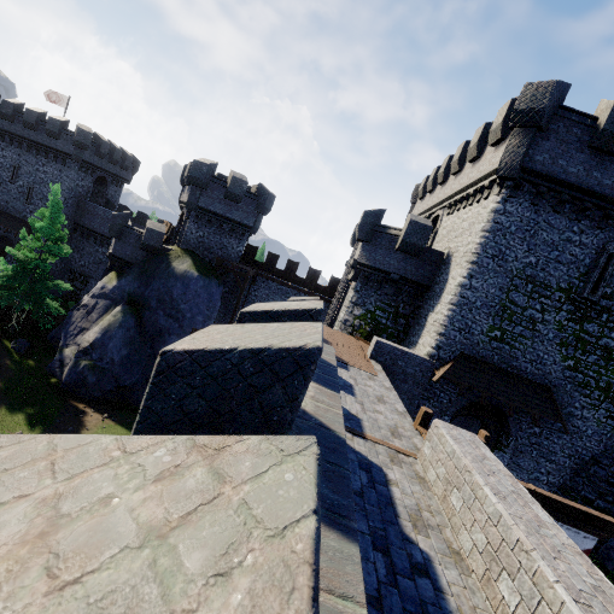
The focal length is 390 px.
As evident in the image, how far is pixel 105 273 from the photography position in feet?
98.9

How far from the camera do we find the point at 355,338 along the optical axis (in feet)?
77.1

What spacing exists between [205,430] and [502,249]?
1832 cm

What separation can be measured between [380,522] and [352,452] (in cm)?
205

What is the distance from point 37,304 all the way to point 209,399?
97.8 feet

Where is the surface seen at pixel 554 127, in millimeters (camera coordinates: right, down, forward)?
(10414, -7614, 17270)

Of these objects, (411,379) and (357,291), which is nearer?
(411,379)

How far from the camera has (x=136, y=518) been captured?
0.90m

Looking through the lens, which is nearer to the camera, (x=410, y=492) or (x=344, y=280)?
(x=410, y=492)

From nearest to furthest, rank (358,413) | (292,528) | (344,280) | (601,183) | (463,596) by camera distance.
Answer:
(292,528), (463,596), (358,413), (601,183), (344,280)

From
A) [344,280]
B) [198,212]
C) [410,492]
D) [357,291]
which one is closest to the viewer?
[410,492]

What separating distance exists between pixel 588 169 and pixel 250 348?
65.2 feet

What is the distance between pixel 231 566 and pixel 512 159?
66.3 ft

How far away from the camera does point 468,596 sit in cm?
507

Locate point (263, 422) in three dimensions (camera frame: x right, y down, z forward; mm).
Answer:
(-362, 941, 3097)

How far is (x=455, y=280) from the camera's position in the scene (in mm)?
19268

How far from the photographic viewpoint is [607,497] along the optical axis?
59.9ft

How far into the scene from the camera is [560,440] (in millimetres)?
18969

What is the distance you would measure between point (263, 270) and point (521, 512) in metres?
30.5

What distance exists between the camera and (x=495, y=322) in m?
18.6

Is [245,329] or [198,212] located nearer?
[245,329]

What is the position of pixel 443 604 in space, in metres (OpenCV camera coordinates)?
(1.63, 3.60, 4.71)

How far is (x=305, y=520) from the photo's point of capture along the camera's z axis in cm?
89
